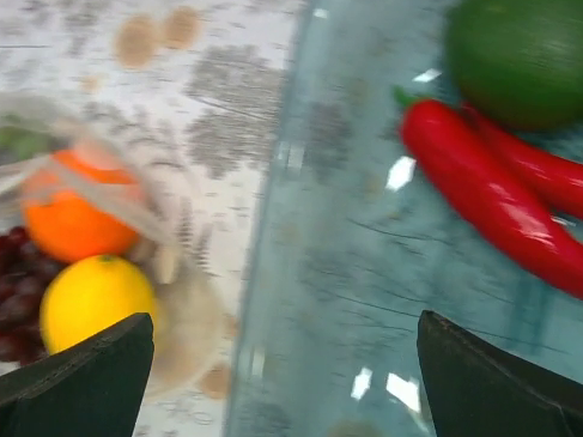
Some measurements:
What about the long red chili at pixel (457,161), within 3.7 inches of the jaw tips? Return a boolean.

False

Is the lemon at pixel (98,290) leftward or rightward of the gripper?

Left.

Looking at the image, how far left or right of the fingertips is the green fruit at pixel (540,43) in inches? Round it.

Right by 4 inches.

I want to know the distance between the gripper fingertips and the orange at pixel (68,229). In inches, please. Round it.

8 inches.

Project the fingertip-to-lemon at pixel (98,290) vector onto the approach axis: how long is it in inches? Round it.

3 inches.

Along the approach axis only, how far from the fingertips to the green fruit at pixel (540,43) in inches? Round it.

4 inches.

